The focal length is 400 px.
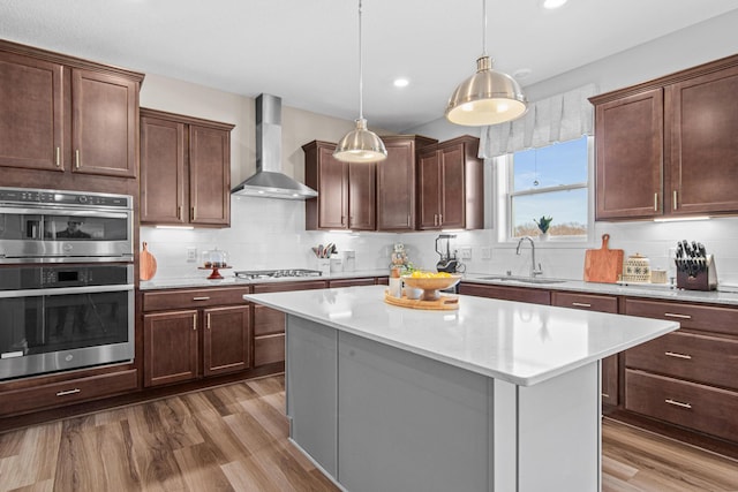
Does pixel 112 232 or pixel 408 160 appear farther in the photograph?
pixel 408 160

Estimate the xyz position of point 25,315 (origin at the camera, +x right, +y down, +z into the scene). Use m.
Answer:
(-2.31, 0.47, 2.72)

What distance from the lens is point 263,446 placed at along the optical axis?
96.3 inches

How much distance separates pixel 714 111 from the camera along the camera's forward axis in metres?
2.58

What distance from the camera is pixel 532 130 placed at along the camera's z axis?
12.9ft

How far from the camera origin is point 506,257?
13.8 ft

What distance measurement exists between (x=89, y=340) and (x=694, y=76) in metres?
4.55

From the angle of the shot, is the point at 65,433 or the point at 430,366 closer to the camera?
the point at 430,366

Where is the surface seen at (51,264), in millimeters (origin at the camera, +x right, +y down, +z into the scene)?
(-2193, 127, 2793)

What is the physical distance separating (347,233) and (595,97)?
2.92 meters

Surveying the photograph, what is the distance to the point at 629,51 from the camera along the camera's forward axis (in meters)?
3.30

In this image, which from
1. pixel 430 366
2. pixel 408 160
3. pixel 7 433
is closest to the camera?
pixel 430 366

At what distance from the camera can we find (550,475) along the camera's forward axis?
56.7 inches

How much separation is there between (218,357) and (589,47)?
13.1 feet

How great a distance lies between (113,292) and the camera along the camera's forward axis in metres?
3.01

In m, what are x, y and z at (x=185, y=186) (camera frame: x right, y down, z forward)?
(-1.65, -0.54, 3.63)

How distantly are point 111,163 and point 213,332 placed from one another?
155 centimetres

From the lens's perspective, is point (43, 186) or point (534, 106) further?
point (534, 106)

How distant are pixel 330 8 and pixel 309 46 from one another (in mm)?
568

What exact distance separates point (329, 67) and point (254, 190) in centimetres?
133

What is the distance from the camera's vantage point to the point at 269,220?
4410mm

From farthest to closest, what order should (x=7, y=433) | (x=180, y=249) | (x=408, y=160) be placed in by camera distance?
1. (x=408, y=160)
2. (x=180, y=249)
3. (x=7, y=433)

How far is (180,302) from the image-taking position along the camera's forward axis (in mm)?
3312
